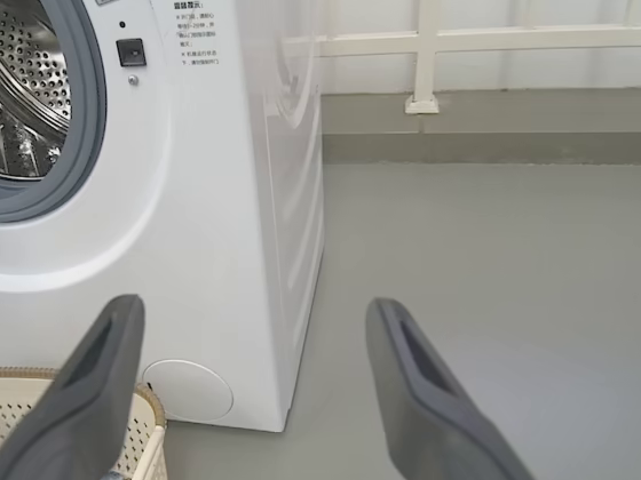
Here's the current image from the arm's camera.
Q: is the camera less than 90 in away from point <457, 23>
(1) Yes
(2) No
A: 1
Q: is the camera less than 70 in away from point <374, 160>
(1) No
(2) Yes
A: 2
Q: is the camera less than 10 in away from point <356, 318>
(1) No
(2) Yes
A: 1
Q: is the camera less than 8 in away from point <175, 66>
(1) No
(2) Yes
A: 1
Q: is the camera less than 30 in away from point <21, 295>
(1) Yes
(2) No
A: 1
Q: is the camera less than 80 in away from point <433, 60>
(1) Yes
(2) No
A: 1
